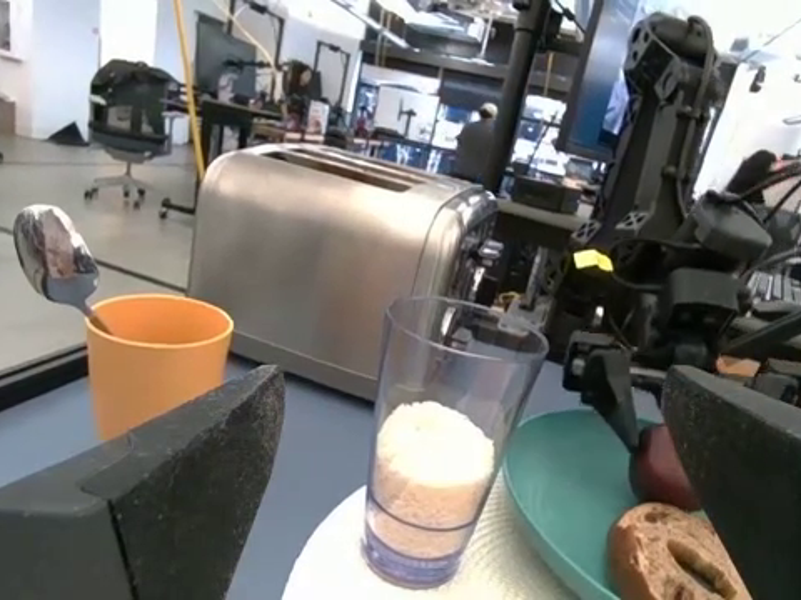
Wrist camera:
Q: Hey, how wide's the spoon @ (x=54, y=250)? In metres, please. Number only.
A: 0.035
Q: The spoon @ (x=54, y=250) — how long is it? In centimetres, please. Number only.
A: 6.7
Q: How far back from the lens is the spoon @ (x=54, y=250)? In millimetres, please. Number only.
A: 277
